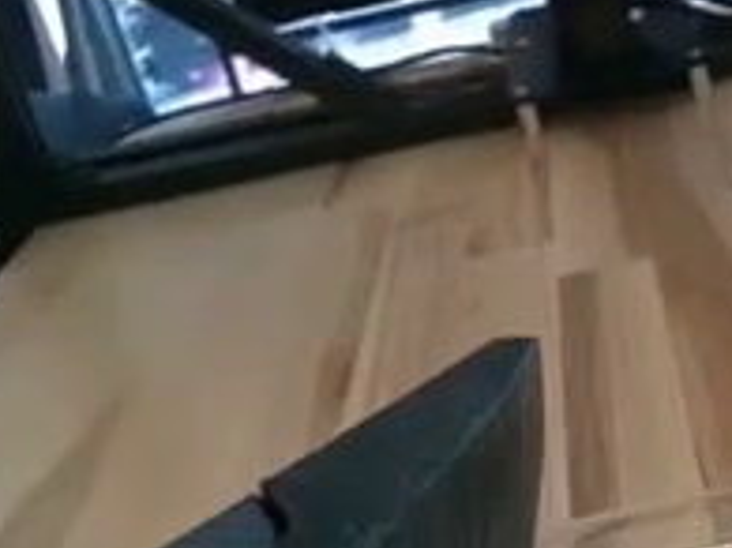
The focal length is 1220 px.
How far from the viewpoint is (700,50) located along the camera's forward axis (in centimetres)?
72.3

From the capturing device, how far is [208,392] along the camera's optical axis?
22.11 inches

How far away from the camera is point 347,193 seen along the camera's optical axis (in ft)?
2.414

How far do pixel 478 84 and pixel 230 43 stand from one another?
0.150 m

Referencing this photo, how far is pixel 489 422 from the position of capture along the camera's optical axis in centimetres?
8.8

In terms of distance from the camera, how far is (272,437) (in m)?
0.509

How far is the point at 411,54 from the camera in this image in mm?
912

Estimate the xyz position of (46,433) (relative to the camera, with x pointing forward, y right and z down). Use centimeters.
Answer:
(57.2, -12.6, 6.5)

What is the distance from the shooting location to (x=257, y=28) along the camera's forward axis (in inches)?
29.88

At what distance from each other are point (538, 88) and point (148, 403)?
12.02 inches

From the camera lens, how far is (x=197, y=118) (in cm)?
89.5

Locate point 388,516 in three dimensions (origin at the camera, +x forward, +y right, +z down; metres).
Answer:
(0.074, 0.002, 0.014)

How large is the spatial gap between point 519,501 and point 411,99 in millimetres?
686

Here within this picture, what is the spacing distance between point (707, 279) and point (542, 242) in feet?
0.348

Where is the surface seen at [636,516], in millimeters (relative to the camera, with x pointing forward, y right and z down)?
(389, 86, 78)

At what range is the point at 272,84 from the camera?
0.906 metres

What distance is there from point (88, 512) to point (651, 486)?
0.712 feet

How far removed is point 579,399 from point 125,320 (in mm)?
276

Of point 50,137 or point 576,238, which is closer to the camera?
point 576,238
